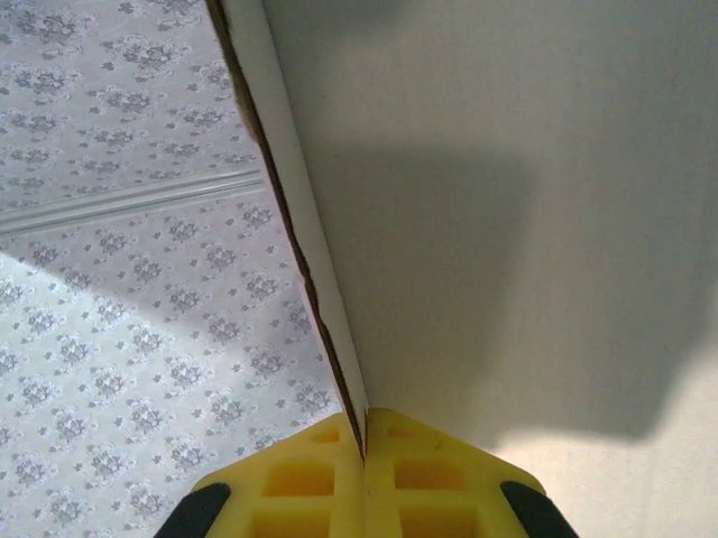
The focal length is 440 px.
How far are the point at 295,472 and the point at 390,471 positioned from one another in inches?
0.64

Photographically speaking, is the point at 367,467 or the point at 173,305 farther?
the point at 173,305

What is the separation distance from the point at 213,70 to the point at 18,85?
0.700ft

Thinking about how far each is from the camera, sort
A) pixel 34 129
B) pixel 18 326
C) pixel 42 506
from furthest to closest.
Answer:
pixel 18 326
pixel 42 506
pixel 34 129

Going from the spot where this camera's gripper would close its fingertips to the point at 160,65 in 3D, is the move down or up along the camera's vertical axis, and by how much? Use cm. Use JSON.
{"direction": "up", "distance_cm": 26.0}

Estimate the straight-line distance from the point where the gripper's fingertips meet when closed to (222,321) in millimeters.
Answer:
616

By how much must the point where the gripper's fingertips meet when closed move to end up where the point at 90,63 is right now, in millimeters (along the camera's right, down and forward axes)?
(-289, -255, 369)

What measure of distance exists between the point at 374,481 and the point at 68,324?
811mm

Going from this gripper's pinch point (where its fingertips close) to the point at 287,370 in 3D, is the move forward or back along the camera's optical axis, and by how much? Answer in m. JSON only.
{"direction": "forward", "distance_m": 0.541}

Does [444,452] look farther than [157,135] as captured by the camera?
No

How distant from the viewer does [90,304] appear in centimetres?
71.6

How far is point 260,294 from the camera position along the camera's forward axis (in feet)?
2.197

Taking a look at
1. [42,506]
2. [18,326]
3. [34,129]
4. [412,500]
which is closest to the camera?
[412,500]

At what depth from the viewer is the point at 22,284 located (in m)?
0.746

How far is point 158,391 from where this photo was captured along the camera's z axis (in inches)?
25.98

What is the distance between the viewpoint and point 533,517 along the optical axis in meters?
0.056

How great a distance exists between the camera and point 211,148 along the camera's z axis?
2.109ft

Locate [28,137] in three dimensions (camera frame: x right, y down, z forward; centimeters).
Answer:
(-43.4, -17.3, 56.6)

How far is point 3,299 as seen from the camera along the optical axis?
0.745 metres

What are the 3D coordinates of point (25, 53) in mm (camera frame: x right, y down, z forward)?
(-339, -219, 439)

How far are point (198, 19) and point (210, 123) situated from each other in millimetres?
173

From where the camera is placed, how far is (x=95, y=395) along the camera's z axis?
67.6 centimetres

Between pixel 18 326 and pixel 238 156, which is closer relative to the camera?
pixel 238 156

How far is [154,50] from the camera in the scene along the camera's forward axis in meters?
0.456

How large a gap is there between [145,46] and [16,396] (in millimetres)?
600

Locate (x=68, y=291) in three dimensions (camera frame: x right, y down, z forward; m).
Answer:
(-0.489, 0.038, 0.729)

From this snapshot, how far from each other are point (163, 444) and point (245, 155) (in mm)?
449
